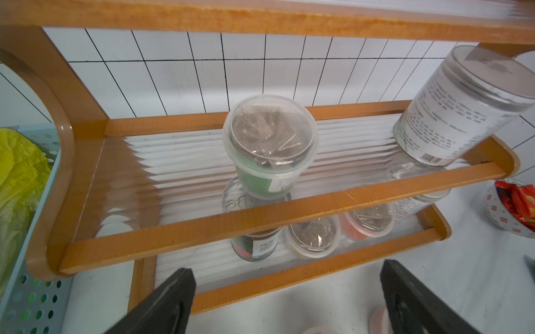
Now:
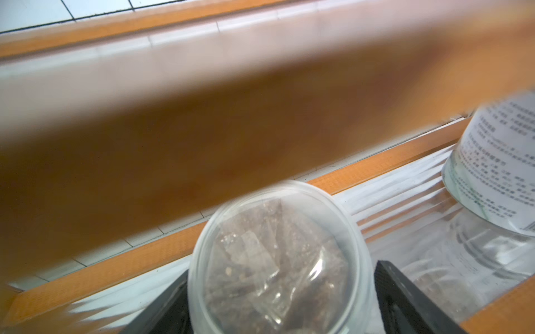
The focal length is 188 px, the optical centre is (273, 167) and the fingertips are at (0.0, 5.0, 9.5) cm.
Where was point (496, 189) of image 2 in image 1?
[415, 132]
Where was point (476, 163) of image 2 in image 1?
[411, 116]
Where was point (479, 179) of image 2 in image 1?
[409, 126]
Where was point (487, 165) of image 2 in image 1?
[415, 117]
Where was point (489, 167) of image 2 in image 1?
[416, 119]
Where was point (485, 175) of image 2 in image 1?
[413, 123]
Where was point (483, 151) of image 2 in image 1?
[416, 109]
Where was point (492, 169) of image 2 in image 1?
[417, 119]
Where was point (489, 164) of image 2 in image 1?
[417, 117]
